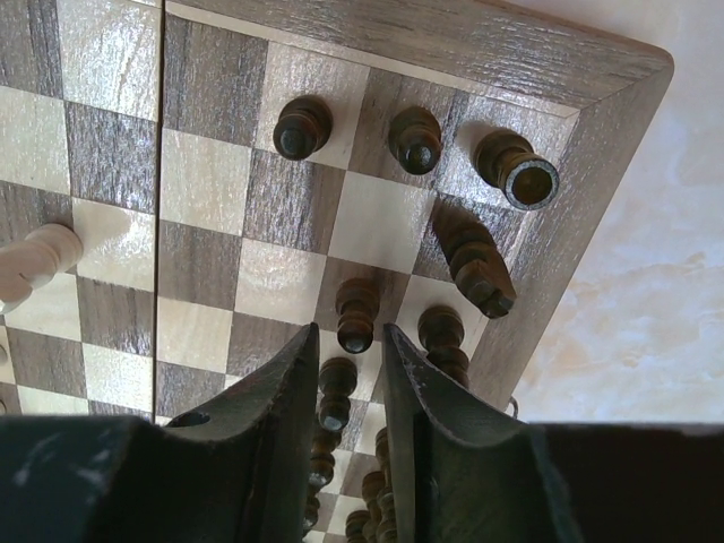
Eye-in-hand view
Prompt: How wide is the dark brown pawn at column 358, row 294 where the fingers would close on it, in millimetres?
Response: About 13 mm, judging by the image.

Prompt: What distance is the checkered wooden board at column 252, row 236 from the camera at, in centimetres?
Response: It's 15.1 cm away.

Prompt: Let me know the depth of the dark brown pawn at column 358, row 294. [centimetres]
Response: I'd say 15.3 cm.

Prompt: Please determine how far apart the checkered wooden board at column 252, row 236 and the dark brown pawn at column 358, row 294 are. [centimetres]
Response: My estimate is 4.1 cm.

